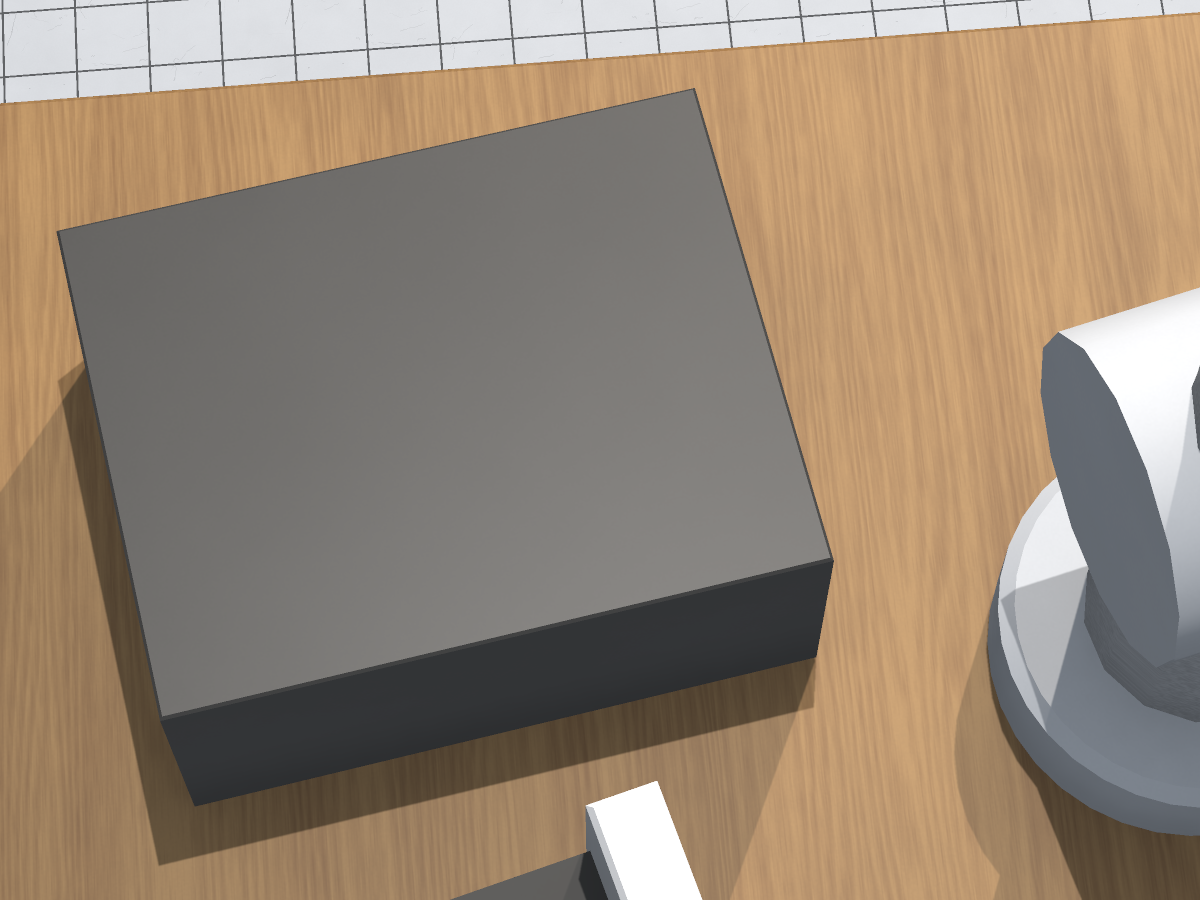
### Is the spot at (x=347, y=478) out past 46 in from the camera? True or false?
false

### What's the camera depth reading for the box @ (x=445, y=445)? In inches, please.
about 34.6 in

### Any idea how far the spot at (x=147, y=424) is from the box @ (x=445, y=445)? In inches, please.
about 3.1 in

